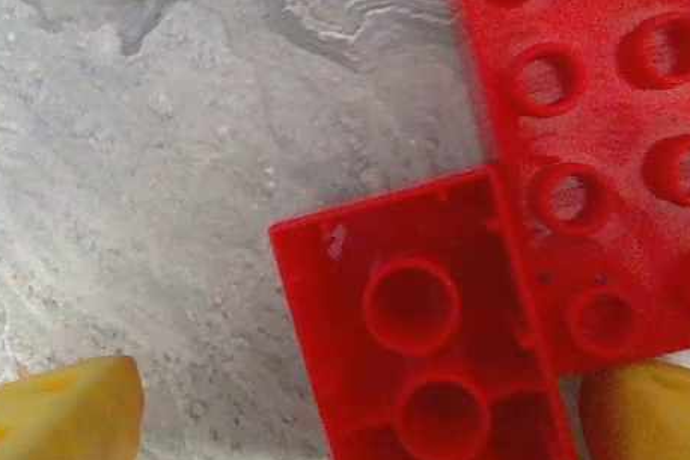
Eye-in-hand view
Question: Cutting the photo along a vertical line between the studded red brick at (612, 104) and the upturned red brick at (440, 361), which half, left or right, would the studded red brick at (612, 104) end up in?
Answer: right

Question: If the upturned red brick at (440, 361) were exchanged with the studded red brick at (612, 104), would the upturned red brick at (440, 361) have to travel leftward in the camera's view?
Answer: no

